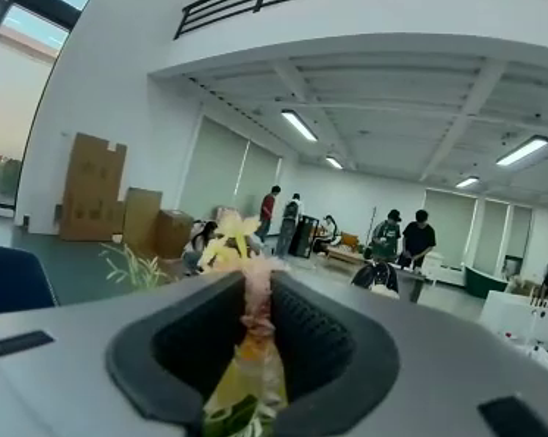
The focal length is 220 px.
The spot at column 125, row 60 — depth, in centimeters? About 209.1 centimeters
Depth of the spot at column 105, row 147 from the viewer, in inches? About 87.2 inches
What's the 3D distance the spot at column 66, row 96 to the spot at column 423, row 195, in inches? About 278.7 inches
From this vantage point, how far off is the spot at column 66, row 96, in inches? About 67.8 inches
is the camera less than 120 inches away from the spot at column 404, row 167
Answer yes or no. No
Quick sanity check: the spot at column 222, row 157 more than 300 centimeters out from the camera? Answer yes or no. Yes
